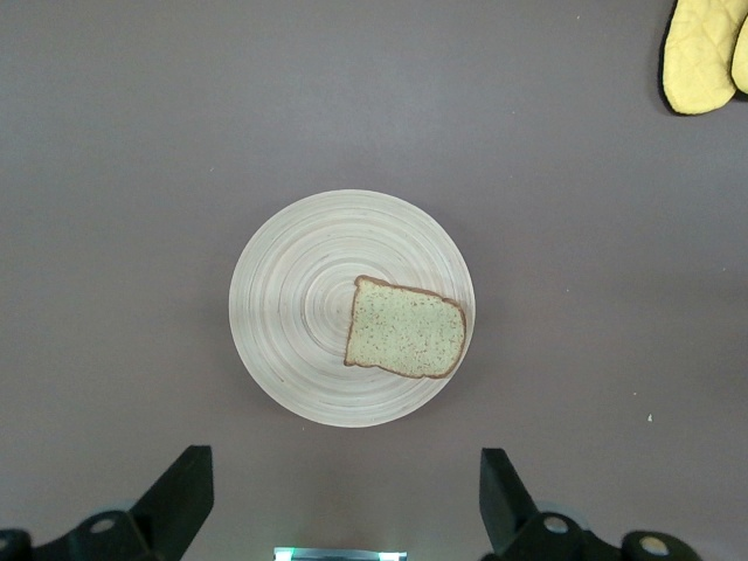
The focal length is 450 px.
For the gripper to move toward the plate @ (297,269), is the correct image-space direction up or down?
Up
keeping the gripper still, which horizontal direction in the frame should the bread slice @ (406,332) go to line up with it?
Left
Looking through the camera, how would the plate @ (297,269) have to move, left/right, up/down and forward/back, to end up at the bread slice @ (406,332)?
Right by 13 cm, then down by 8 cm, then back by 1 cm
